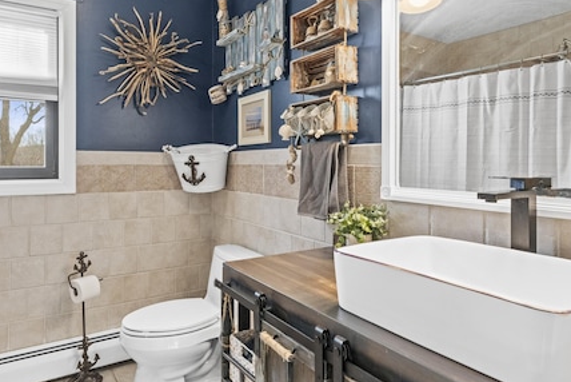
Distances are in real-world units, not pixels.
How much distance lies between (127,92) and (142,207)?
765 millimetres

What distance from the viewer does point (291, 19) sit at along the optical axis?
1.94m

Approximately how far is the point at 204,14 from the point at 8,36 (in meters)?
1.27

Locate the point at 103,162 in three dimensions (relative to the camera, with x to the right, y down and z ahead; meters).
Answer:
(-1.17, -0.18, 2.52)

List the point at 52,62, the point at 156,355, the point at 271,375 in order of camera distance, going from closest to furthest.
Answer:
the point at 271,375 < the point at 156,355 < the point at 52,62

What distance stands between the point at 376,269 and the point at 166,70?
224 centimetres

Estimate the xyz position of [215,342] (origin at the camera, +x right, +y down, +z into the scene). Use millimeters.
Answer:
(-384, 805, 2248)

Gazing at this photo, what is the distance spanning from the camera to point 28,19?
2.24 m

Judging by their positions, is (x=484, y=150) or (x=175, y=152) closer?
(x=484, y=150)

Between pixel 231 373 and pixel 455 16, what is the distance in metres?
1.49

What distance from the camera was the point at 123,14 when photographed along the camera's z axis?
2.52m

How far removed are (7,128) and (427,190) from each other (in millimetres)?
2297

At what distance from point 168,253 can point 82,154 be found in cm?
87

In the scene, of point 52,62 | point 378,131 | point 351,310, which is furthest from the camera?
point 52,62

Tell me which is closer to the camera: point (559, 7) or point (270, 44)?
point (559, 7)

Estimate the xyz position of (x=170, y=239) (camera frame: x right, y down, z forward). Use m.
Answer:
(-0.80, 0.33, 2.80)

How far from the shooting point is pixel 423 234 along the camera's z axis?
1511 millimetres

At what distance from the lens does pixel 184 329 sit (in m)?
2.03

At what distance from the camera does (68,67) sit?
236 cm

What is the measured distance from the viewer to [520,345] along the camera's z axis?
72 cm

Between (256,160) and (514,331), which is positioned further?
(256,160)

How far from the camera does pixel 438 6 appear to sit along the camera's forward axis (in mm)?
1450

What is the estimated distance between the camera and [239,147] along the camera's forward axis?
103 inches
